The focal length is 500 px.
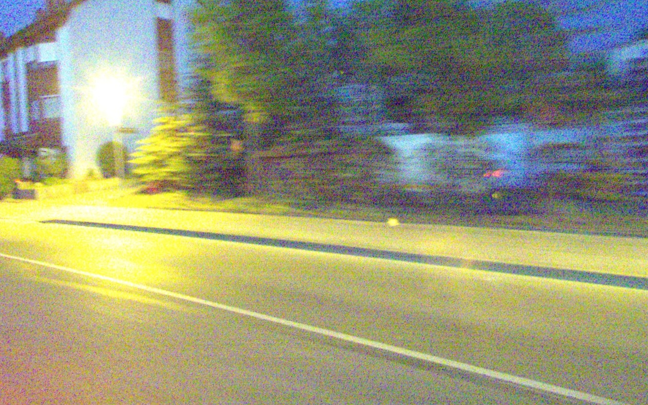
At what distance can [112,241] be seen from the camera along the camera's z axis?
36.1 ft

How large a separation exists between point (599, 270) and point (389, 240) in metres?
3.43

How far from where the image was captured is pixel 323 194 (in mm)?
13073

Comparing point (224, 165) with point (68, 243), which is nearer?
point (68, 243)

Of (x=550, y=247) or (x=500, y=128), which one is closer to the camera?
(x=550, y=247)

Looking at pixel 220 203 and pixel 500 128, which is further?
pixel 220 203

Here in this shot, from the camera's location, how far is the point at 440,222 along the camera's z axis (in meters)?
10.4

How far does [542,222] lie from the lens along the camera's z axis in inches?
372

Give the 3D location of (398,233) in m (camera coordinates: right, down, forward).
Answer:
(1.42, 0.57, 9.98)

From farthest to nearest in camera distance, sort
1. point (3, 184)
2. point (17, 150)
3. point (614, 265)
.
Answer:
point (17, 150)
point (3, 184)
point (614, 265)

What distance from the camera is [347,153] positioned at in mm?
14178

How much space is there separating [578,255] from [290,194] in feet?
31.0

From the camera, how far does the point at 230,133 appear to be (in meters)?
18.4

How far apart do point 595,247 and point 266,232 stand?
5.94 m

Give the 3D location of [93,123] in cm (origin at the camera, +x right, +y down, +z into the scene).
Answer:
(-1148, -379, 2387)

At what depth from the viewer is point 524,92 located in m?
9.23

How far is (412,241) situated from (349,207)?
11.1 ft

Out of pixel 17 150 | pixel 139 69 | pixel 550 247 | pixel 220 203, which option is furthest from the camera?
pixel 139 69

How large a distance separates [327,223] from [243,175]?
8.25m

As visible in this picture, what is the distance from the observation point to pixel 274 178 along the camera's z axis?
16.1 meters

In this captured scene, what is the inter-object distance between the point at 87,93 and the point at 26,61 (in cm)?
459

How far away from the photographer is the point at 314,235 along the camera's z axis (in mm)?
10192

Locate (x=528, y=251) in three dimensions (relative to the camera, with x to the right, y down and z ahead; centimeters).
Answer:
(304, 70, 792)
